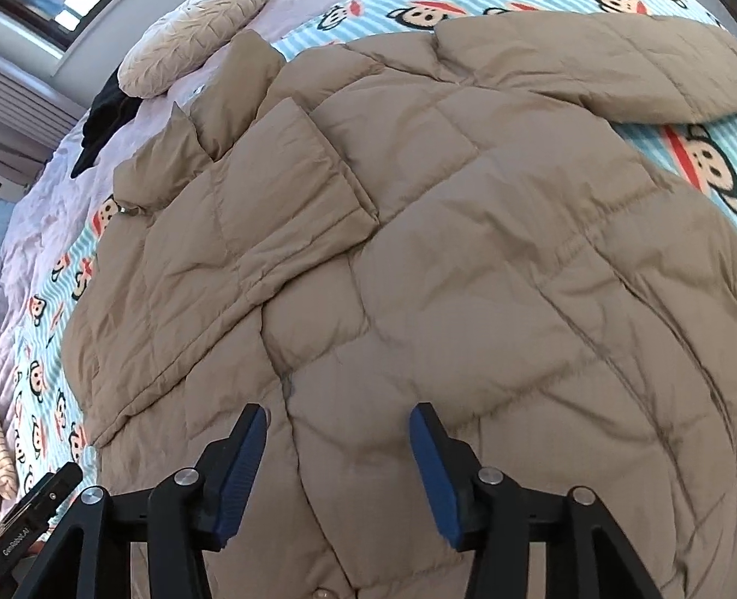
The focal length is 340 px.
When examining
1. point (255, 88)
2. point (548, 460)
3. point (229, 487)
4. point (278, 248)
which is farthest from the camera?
point (255, 88)

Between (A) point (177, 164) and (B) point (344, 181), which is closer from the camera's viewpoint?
(B) point (344, 181)

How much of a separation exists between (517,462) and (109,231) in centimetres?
42.1

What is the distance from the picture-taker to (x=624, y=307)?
4.52 inches

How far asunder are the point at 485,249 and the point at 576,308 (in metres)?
0.050

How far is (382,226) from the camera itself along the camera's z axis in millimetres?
186

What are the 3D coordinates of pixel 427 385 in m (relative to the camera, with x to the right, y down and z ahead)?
(0.025, 0.035, 0.134)

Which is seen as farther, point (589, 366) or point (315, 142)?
point (315, 142)

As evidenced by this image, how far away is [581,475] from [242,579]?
0.178 m

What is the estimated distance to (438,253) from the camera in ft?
0.515

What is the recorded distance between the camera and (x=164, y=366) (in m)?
0.214

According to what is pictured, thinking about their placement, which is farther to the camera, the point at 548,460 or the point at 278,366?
the point at 278,366

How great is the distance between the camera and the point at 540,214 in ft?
0.462

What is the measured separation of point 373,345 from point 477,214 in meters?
0.080

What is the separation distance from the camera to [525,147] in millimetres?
152

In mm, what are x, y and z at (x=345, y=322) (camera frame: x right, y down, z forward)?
(-12, 12, 171)

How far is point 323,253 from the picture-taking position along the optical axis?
189 millimetres

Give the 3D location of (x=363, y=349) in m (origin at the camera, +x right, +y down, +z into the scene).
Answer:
(-0.002, 0.024, 0.158)

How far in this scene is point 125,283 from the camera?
0.251 m

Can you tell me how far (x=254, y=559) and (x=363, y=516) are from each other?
0.072 metres

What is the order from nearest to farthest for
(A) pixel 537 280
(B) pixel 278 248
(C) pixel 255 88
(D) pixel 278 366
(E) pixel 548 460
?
(E) pixel 548 460, (A) pixel 537 280, (D) pixel 278 366, (B) pixel 278 248, (C) pixel 255 88

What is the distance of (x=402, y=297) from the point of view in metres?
0.160

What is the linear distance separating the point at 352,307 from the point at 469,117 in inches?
5.25
